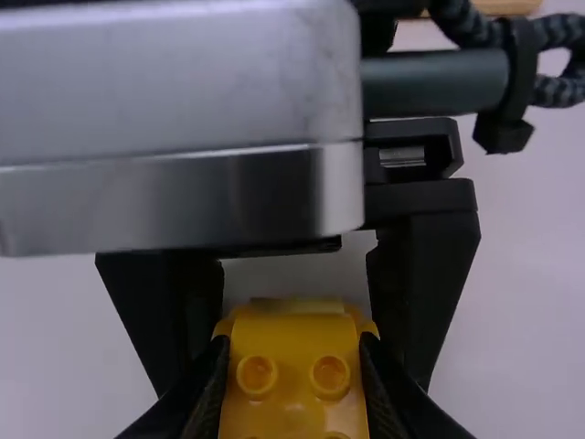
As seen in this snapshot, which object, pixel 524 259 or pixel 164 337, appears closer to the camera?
pixel 164 337

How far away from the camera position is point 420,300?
0.094 m

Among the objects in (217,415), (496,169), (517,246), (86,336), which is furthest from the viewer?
(496,169)

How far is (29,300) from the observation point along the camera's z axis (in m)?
0.160

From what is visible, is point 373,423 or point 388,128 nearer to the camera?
point 373,423

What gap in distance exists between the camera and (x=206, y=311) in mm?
106

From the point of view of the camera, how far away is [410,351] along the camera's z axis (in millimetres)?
100

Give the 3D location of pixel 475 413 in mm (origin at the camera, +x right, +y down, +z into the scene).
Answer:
(65, 67, 126)

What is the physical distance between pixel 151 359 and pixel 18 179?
2.79 inches

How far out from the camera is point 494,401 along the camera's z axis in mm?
128

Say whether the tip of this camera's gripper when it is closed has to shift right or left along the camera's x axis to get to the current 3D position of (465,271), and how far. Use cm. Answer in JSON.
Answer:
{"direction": "right", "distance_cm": 4.3}

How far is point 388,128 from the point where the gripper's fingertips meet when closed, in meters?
0.068

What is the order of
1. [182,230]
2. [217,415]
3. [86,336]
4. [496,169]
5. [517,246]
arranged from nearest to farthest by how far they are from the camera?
[182,230]
[217,415]
[86,336]
[517,246]
[496,169]

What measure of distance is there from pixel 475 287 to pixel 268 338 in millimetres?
110

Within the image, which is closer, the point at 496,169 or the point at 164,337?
the point at 164,337

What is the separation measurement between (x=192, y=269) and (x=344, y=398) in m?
0.050

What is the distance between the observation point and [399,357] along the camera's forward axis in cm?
10.4

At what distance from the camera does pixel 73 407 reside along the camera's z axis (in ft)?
0.431

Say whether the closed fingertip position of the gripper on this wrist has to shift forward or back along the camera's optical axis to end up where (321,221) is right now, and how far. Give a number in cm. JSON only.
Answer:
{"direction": "back", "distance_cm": 4.7}

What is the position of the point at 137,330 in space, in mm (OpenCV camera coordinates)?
(-42, 29, 96)

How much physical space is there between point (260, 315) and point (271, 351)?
1.3 centimetres

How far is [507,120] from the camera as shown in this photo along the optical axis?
6.7 centimetres

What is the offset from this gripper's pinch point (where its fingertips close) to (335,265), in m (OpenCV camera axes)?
(0.019, -0.015, 0.073)

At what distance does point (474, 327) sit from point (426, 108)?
0.116 metres

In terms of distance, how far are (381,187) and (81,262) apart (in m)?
0.153

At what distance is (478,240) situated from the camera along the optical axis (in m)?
0.088

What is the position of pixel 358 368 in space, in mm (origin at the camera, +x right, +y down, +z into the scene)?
(16, 35, 87)
